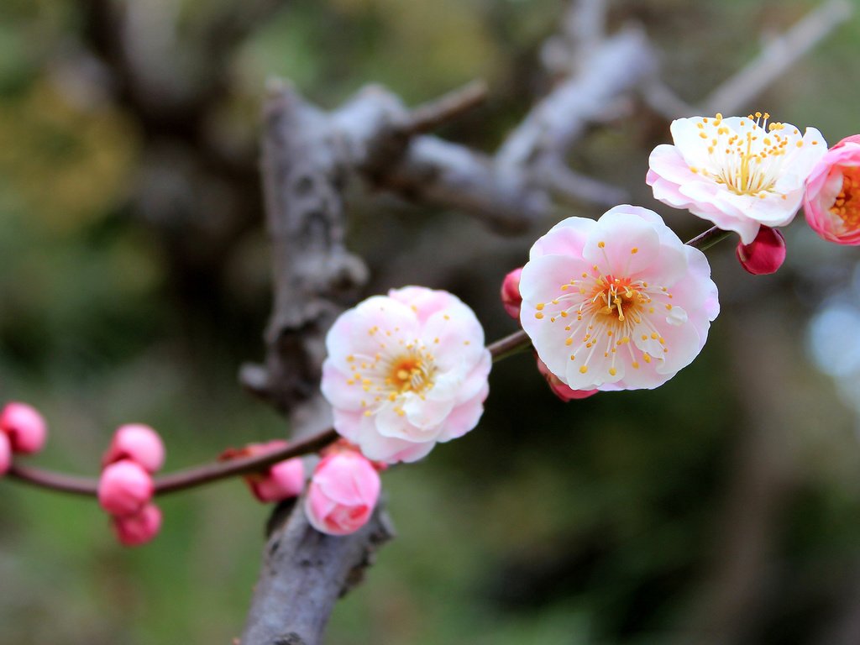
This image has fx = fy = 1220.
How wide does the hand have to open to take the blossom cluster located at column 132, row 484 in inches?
0.3 in
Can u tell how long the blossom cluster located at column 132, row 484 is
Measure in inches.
0.7 in
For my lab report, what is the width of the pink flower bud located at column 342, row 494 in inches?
0.4 in
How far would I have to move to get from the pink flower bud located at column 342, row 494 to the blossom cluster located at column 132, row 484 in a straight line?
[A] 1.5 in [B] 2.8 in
[A] 1.5 in
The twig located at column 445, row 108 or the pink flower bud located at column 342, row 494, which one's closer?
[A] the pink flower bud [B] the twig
[A] the pink flower bud
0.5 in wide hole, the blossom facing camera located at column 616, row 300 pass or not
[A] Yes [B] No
[B] No
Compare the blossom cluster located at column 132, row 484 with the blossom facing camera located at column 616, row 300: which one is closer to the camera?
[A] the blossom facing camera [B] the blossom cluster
[A] the blossom facing camera
